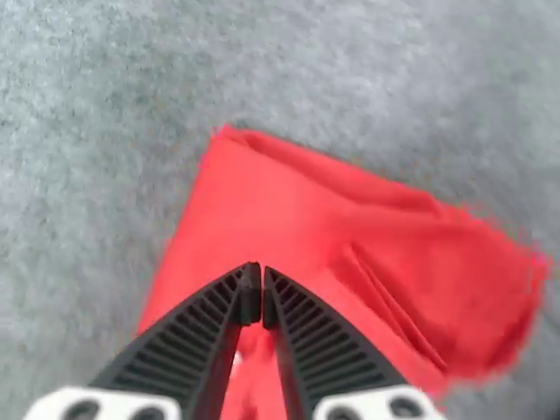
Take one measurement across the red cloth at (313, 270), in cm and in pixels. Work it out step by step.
Real span ≈ 19.5 cm
Endpoints: (179, 224), (522, 342)
Span in the image = √((522 − 179)² + (342 − 224)²) = 363 px
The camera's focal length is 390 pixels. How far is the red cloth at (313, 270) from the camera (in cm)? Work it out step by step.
Distance = focal length × real span ÷ span in the image = 390 × 19.5 ÷ 363 = 21.0 cm
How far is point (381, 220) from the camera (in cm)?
20.7
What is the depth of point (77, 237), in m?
0.223
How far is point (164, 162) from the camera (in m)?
0.223
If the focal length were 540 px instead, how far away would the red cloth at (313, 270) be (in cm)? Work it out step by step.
Distance = focal length × real span ÷ span in the image = 540 × 19.5 ÷ 363 = 29.0 cm
